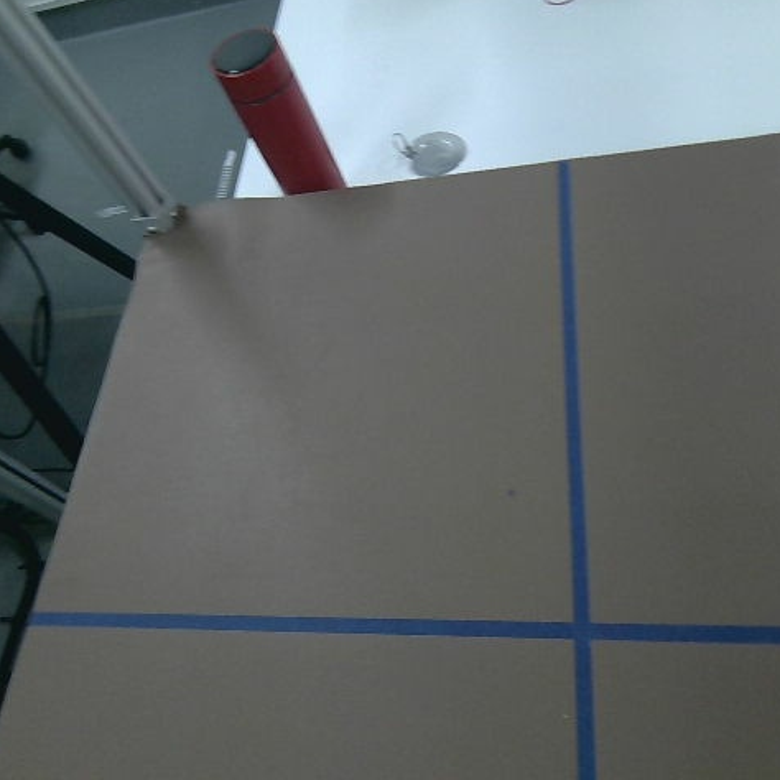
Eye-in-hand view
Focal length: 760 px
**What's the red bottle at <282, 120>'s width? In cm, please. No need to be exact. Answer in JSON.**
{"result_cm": 6}

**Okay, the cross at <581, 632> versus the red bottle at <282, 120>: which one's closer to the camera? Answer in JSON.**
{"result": "cross"}

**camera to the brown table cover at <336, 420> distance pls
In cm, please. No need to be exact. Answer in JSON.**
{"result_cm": 58}

